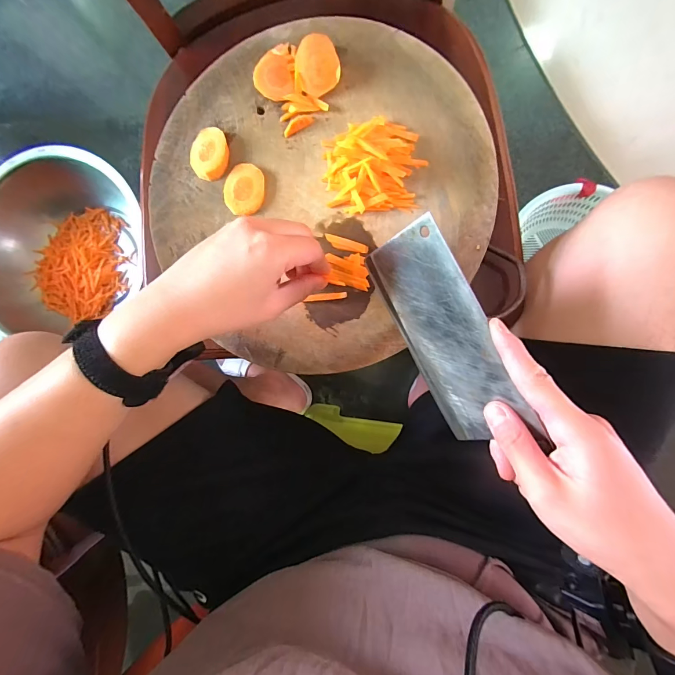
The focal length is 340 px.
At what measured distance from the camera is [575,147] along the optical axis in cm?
73.8

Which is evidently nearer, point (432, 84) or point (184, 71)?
point (432, 84)

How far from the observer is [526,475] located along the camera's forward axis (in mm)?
226

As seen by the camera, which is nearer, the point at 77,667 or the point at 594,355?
the point at 77,667

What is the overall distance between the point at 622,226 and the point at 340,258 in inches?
9.71

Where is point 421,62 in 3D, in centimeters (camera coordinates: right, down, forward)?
(7.9, -26.0, 32.3)

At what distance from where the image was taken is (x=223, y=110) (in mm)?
352

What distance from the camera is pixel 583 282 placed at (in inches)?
12.12

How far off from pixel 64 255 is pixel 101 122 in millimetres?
478

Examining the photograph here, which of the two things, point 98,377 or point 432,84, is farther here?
point 432,84

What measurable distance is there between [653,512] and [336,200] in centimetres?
33.0

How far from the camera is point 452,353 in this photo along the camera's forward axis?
0.274 m

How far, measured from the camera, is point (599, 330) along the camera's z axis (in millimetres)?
294

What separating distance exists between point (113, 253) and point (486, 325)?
0.718m

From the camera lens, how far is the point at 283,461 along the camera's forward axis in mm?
468

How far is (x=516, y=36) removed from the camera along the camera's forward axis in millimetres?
787

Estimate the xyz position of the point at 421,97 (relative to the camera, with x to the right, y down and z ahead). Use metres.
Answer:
(0.080, -0.228, 0.324)

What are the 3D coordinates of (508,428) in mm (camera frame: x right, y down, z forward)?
(123, 65, 245)

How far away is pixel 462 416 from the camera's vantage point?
290 mm

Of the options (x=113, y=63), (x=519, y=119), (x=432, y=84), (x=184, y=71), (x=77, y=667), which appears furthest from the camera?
(x=113, y=63)

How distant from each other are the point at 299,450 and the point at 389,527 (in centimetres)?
16.0

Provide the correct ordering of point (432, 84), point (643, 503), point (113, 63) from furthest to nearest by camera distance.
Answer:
point (113, 63)
point (432, 84)
point (643, 503)

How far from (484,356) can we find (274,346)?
19.6 centimetres
